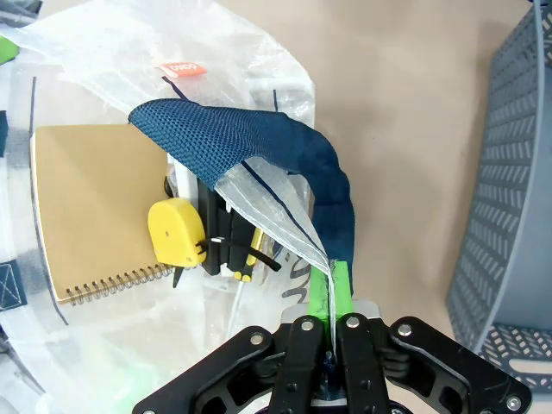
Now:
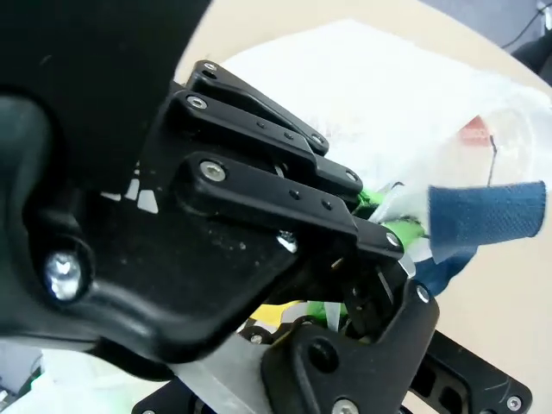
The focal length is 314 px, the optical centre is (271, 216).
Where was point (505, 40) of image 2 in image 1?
out of view
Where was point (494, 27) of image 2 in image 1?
out of view
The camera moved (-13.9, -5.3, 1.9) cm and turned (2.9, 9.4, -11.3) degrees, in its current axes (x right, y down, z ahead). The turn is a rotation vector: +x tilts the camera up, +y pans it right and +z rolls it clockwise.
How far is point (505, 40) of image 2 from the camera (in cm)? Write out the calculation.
In image 1: out of view, so can't triangulate
Estimated depth ≈ 107.3 cm
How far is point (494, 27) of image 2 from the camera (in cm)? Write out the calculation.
In image 1: out of view, so can't triangulate
Estimated depth ≈ 108.3 cm
